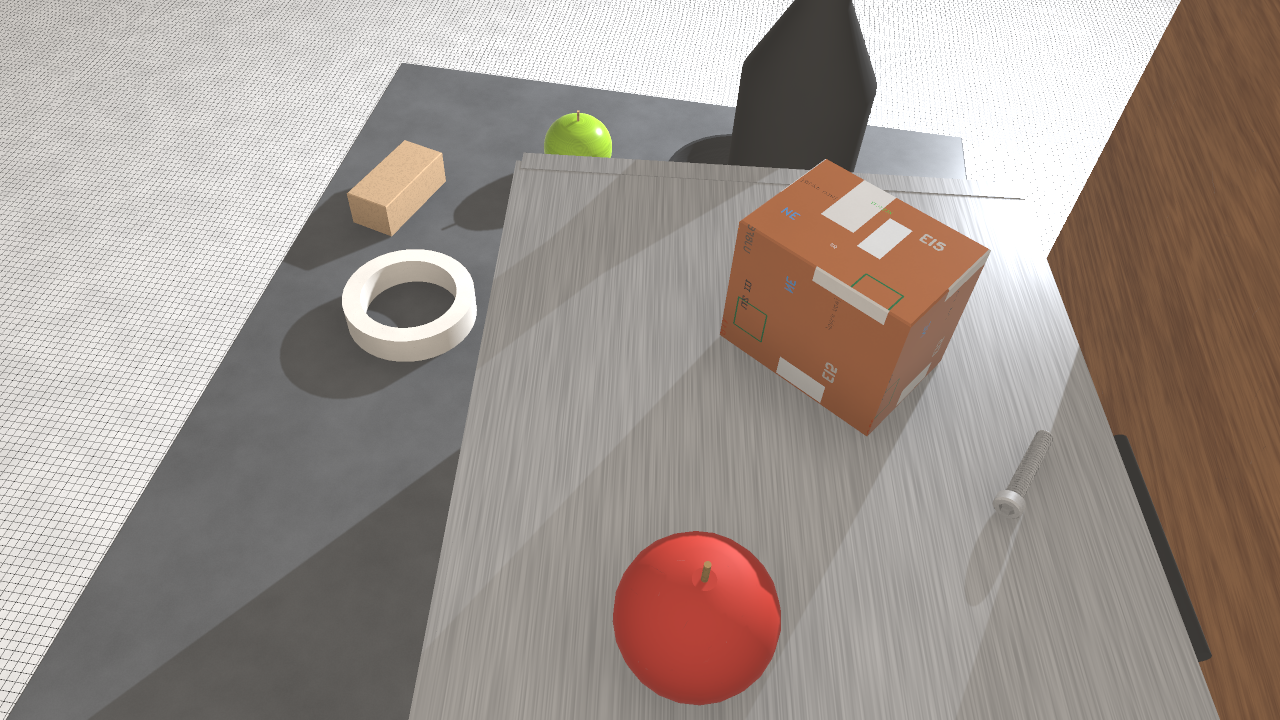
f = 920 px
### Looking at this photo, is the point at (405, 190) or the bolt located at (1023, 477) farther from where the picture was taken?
It's the point at (405, 190).

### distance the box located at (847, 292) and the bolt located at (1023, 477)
Around 0.114 meters.

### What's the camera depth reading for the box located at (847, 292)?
About 0.378 meters.

